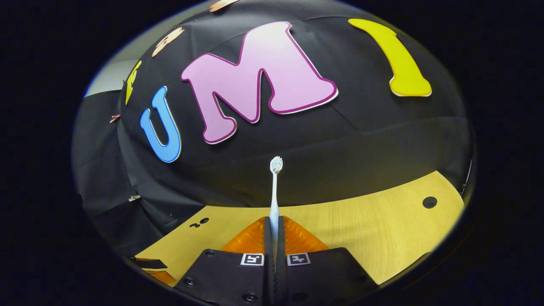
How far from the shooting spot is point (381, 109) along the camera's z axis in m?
0.210

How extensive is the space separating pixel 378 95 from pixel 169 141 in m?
0.657

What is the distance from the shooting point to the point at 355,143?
269 mm

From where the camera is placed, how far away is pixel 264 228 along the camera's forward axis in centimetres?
10.9

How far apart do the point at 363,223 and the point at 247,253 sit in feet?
1.054

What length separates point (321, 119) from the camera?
0.264m

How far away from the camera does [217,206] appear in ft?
2.037

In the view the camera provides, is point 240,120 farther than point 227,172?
No

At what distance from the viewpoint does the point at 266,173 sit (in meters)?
0.382

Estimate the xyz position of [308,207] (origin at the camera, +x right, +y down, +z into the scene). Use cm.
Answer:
(12.1, 18.8, 41.5)

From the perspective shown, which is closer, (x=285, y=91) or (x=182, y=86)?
(x=285, y=91)

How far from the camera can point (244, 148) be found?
0.351 m

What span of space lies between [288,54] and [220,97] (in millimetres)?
196

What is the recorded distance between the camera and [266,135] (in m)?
0.316

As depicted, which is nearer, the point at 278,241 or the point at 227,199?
the point at 278,241

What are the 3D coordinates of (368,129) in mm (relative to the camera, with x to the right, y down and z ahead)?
(212, -69, 243)

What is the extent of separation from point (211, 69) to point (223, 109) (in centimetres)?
13.3

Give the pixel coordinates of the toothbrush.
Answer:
(275,191)
